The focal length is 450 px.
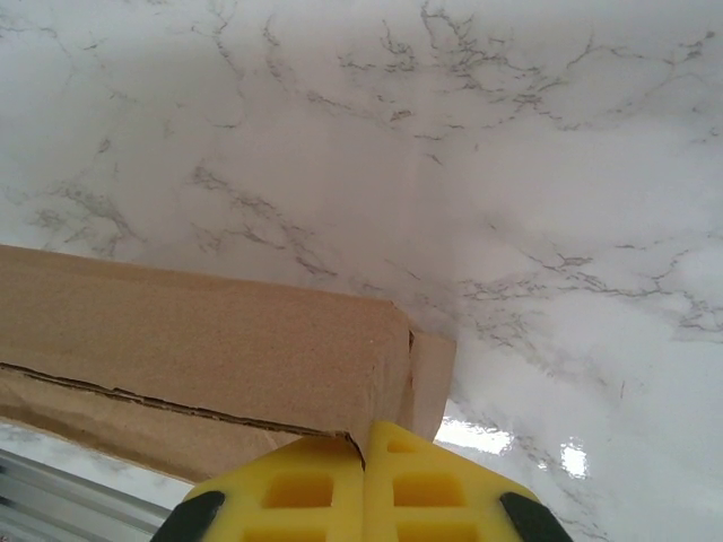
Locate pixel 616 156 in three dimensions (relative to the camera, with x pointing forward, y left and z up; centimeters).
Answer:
(23.5, -13.6, 6.3)

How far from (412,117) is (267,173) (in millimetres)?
101

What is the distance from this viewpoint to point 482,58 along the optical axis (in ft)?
0.817

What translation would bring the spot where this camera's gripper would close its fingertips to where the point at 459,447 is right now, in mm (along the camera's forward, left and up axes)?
(183, -60, -72)

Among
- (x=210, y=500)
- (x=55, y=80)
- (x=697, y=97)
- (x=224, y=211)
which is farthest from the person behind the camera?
(x=55, y=80)

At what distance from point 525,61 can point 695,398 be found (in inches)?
8.04

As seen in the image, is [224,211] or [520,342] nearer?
[520,342]

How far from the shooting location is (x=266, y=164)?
0.293m

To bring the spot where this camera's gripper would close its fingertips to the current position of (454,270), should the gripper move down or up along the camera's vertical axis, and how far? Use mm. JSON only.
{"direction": "up", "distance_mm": 39}

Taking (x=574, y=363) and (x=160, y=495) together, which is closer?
(x=574, y=363)

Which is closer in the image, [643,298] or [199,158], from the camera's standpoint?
[643,298]

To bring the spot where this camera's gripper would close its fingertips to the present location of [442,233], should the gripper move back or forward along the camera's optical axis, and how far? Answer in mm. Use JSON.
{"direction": "forward", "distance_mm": 172}

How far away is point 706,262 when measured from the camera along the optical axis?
0.229m

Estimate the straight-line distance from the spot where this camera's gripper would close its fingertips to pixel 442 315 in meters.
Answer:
0.184

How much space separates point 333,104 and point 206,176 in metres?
0.103

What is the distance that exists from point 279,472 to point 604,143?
0.793 ft

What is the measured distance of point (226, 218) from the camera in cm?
30.6

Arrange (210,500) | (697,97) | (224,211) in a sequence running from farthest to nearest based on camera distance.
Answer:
(224,211), (697,97), (210,500)

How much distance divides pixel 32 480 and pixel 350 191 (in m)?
0.383

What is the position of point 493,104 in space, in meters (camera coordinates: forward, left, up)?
(0.250, -0.074, 0.096)

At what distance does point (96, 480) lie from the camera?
36.6 cm

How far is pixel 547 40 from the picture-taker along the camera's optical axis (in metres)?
0.239

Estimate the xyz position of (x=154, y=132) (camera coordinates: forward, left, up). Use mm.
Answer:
(315, 148, 101)

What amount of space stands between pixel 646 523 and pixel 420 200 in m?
0.225

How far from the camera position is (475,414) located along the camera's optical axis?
0.271 m

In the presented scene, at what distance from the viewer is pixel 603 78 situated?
0.233 meters

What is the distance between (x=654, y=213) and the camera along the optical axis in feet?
0.765
